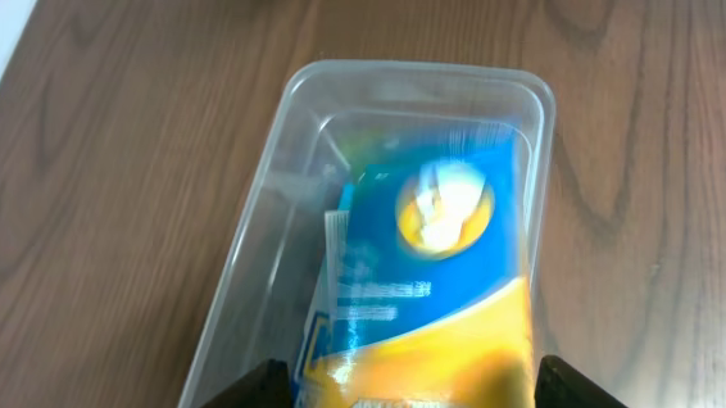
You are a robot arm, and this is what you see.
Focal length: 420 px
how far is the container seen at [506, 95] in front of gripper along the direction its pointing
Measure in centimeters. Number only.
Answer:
23.8
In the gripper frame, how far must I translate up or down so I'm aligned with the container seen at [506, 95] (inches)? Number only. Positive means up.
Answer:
1.1
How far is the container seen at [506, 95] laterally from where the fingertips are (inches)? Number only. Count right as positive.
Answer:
2.9
